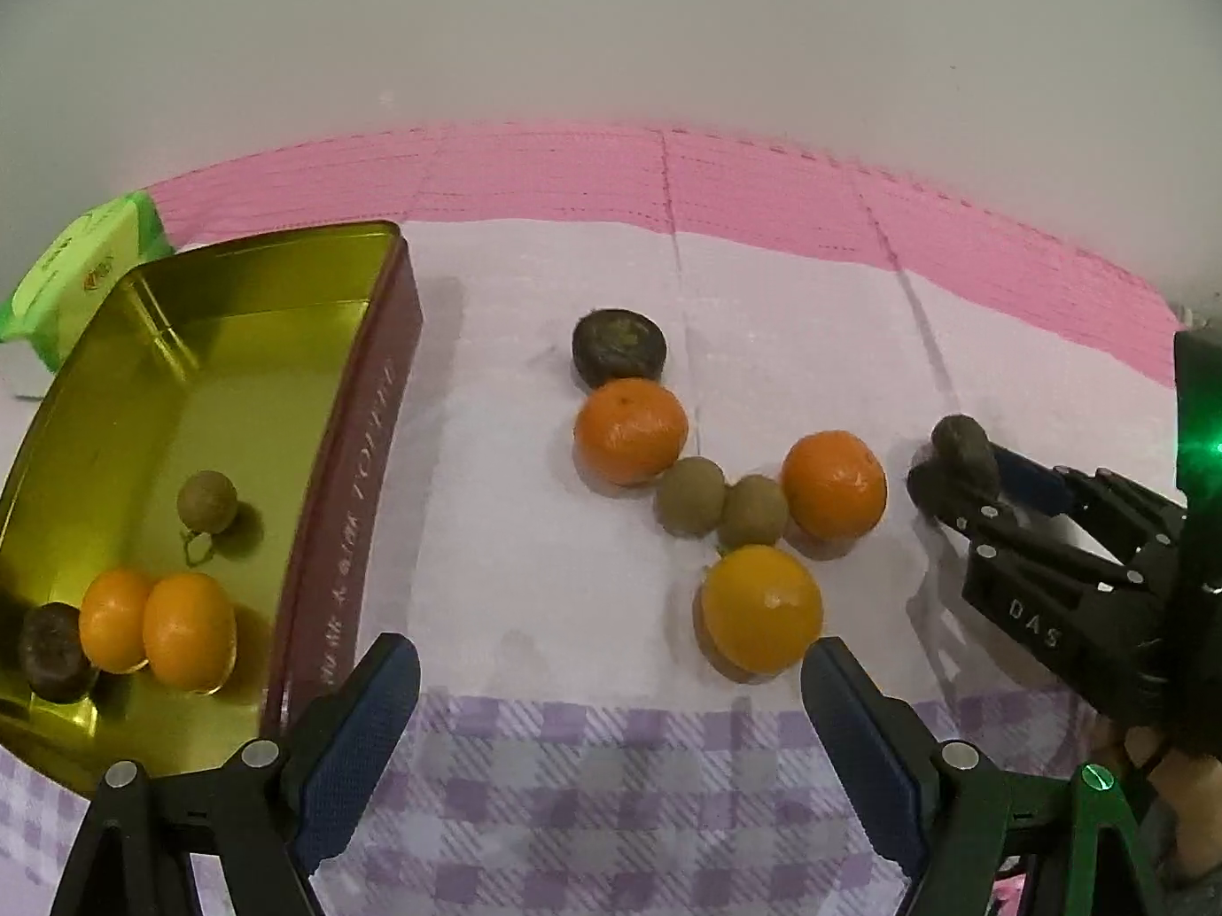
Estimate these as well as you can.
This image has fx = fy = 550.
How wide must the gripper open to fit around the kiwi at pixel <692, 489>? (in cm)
2 cm
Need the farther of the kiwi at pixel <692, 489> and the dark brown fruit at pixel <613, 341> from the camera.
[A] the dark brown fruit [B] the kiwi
[A]
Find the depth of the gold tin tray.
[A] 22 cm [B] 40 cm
[A]
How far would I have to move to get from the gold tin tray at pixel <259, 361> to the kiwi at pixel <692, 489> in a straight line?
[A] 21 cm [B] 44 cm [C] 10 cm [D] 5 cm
[A]
